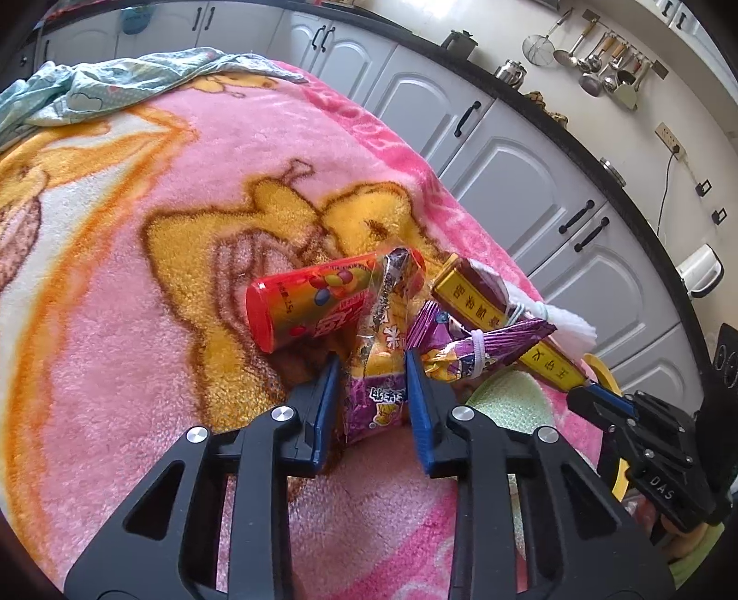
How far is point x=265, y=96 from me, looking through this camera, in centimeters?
27 centimeters
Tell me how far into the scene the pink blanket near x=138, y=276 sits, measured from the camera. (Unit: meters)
0.11 meters
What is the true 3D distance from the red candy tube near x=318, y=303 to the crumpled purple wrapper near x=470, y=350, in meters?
0.07 meters
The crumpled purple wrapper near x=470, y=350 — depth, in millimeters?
129 millimeters
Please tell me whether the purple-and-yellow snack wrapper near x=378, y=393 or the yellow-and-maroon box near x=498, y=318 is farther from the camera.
The yellow-and-maroon box
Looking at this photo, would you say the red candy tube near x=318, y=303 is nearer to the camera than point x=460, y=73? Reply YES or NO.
YES
